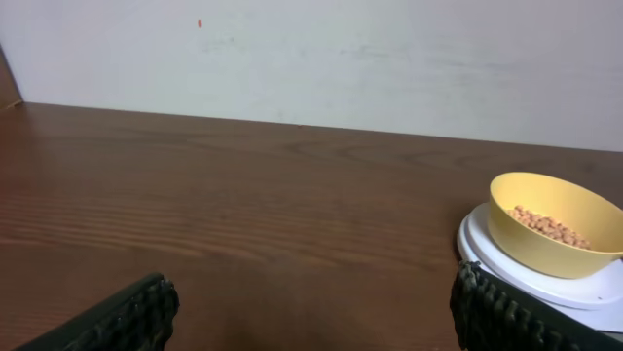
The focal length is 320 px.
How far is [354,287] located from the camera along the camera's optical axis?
295mm

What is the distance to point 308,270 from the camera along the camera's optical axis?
12.08 inches

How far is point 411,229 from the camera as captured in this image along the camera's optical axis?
1.223 feet

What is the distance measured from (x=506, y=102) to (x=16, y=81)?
2.956 ft

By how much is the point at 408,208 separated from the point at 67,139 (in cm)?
51.4

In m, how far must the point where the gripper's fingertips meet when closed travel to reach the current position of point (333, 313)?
0.19

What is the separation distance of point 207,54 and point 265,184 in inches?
10.93

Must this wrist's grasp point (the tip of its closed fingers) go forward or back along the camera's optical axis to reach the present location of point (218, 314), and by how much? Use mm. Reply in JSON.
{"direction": "forward", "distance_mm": 164}

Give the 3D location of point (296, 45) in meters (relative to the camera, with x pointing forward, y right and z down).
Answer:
(0.536, -0.031, -0.222)

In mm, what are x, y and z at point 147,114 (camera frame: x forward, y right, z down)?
(586, -311, -115)

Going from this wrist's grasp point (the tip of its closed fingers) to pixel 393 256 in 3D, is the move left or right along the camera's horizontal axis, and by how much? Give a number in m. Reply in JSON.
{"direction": "right", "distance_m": 0.084}

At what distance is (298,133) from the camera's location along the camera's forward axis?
0.58 metres

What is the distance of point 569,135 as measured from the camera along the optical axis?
62.1 cm

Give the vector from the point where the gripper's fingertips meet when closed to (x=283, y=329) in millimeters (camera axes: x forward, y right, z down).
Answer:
(158, -24, 89)

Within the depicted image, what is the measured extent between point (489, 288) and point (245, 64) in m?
0.55

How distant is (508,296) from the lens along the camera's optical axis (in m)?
0.07

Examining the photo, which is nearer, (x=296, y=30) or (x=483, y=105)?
(x=296, y=30)

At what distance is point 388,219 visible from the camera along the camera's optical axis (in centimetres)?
38.5

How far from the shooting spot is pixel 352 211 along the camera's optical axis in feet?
1.29

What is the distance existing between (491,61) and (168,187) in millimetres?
558

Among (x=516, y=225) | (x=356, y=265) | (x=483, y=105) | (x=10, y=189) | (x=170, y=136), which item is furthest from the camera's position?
(x=483, y=105)

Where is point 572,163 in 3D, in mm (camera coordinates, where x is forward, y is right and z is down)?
(573, 473, -24)

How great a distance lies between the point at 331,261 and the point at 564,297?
20.1 cm

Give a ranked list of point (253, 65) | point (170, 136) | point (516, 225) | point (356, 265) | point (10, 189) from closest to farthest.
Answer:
point (516, 225)
point (356, 265)
point (10, 189)
point (170, 136)
point (253, 65)

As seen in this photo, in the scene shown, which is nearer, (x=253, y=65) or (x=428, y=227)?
(x=428, y=227)

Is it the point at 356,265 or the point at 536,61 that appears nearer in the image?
the point at 356,265

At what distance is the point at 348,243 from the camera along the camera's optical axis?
0.34 meters
